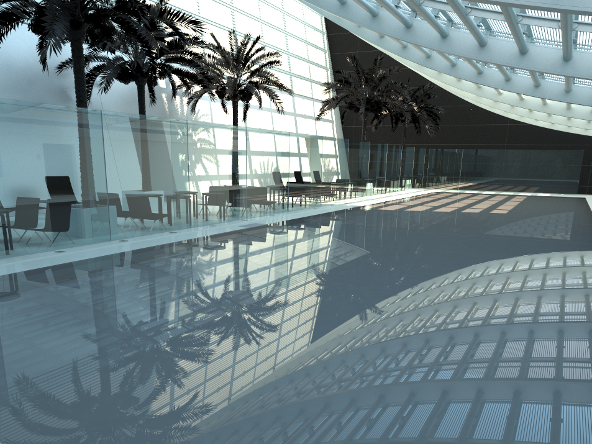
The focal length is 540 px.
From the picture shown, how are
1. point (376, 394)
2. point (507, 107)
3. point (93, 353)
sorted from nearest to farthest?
point (376, 394) < point (93, 353) < point (507, 107)

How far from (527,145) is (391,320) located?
111 feet

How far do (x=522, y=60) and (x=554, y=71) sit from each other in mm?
773

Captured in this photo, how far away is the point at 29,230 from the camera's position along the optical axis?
390 inches

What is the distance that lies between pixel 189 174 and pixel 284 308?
324 inches

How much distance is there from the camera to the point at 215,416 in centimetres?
370

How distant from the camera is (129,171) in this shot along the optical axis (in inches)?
480

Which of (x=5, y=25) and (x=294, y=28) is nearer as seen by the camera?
(x=5, y=25)

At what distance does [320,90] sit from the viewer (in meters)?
39.3

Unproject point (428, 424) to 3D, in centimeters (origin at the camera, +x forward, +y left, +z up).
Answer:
(366, -94, -142)

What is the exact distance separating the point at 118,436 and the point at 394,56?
26.0m

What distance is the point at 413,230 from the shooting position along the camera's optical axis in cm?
1517

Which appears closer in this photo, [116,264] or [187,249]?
[116,264]

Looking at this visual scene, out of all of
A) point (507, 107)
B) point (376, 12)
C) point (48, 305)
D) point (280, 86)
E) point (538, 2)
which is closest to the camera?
point (48, 305)

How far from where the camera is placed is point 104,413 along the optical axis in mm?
3716

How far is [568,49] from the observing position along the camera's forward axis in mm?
11955

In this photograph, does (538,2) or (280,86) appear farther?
(280,86)

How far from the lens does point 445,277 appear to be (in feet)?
29.0

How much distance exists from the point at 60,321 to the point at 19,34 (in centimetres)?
1493

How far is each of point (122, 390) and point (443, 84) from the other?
30.9 metres

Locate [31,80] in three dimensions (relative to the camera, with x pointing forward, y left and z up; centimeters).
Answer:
(1793, 827, 435)

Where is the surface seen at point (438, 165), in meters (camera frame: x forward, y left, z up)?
(37.75, -9.59, 3.68)

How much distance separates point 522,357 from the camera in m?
5.08
